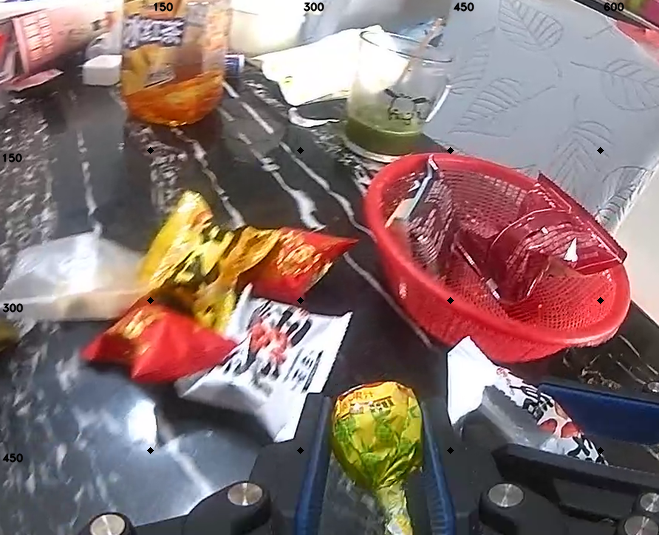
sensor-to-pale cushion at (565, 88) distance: 0.561m
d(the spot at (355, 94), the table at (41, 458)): 0.359m
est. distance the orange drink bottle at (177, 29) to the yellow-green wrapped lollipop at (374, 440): 0.368m
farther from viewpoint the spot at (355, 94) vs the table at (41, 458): the spot at (355, 94)
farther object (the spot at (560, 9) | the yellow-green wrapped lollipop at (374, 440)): the spot at (560, 9)
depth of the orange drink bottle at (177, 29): 0.336m
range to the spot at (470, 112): 0.655m
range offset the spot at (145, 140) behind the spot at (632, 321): 0.067m
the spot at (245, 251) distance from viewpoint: 0.243m
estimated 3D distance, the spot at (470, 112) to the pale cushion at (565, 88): 0.156m
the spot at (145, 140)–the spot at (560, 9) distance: 0.646m
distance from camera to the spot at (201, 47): 0.357m
